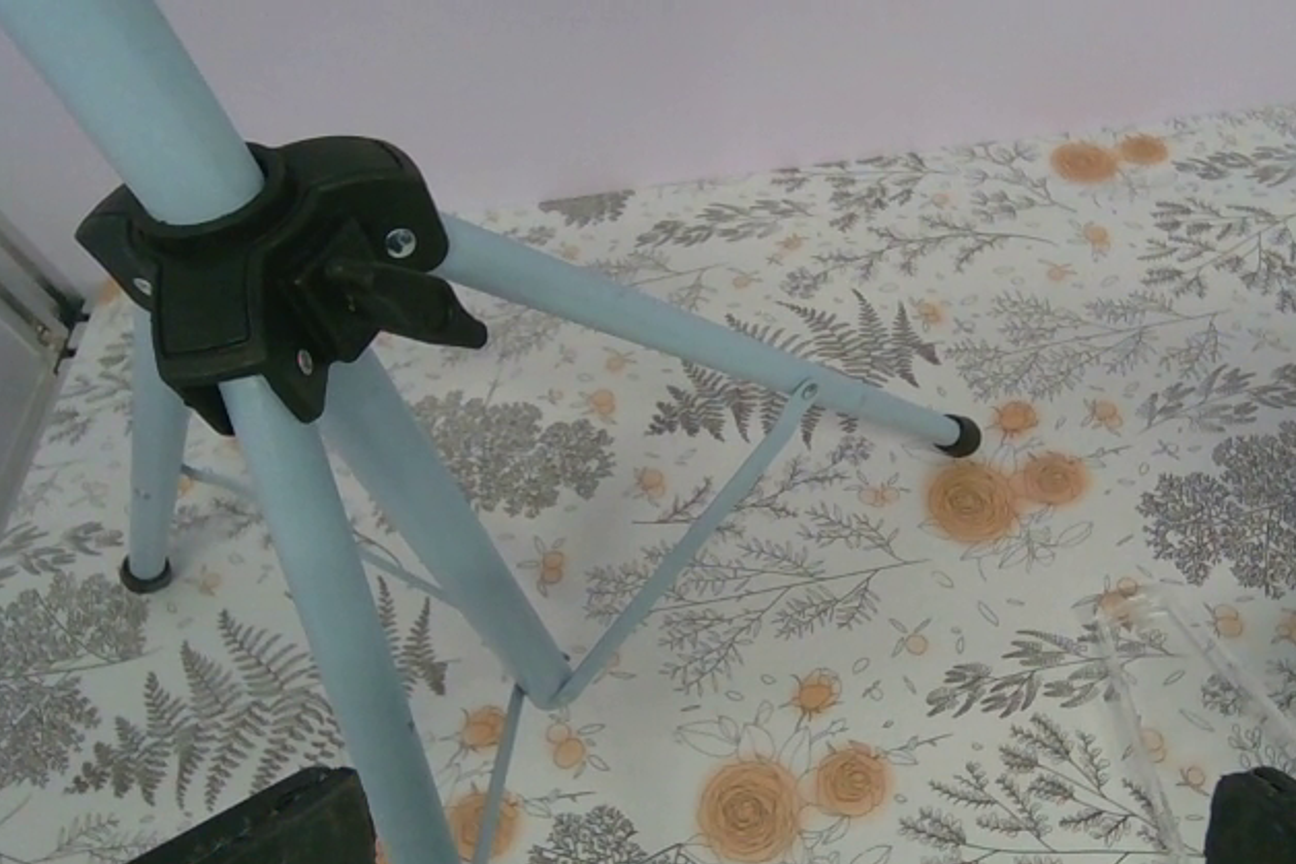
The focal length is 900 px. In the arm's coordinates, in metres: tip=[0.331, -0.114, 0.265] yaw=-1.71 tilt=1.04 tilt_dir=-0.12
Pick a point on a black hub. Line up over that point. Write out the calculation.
Black hub: pixel (258, 258)
Going straight down, the gripper lands: below the picture
Error right in the picture ≈ -0.087 m
Error up in the picture ≈ 0.090 m
Picture right, in the arm's axes = (cos(yaw), sin(yaw)) = (cos(-1.71), sin(-1.71)) = (-0.139, -0.990)
Picture up, in the arm's axes = (-sin(yaw), cos(yaw)) = (0.990, -0.139)
Move = error right × picture right + error up × picture up = -0.087 × (-0.139, -0.990) + 0.090 × (0.990, -0.139) = (0.101, 0.074) m
New position = tip + move = (0.331, -0.114) + (0.101, 0.074) = (0.432, -0.040) m
Length of the move = √(0.101² + 0.074²) = 0.125 m
Lined up to begin with (within 0.02 m)? 0.125 ≥ 0.02, so no
